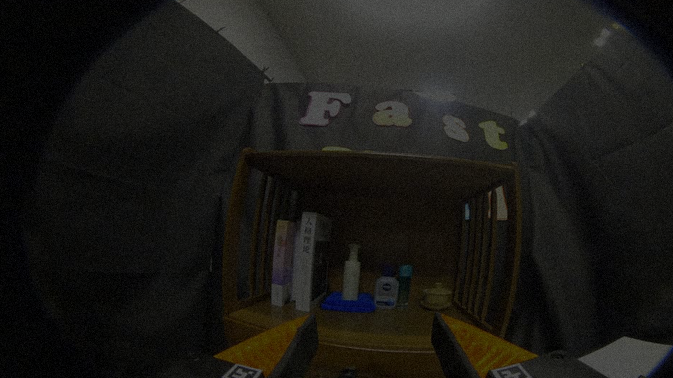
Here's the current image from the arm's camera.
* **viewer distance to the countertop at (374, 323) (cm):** 42.4
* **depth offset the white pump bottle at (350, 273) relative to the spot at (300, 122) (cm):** -74.5
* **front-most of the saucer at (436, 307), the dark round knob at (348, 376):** dark round knob
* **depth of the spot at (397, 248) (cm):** 67.3
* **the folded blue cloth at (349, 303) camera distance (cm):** 51.3
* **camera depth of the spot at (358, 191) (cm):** 69.4
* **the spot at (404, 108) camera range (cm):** 139.8
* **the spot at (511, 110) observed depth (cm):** 186.8
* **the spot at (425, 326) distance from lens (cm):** 39.9
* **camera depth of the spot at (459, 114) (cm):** 137.7
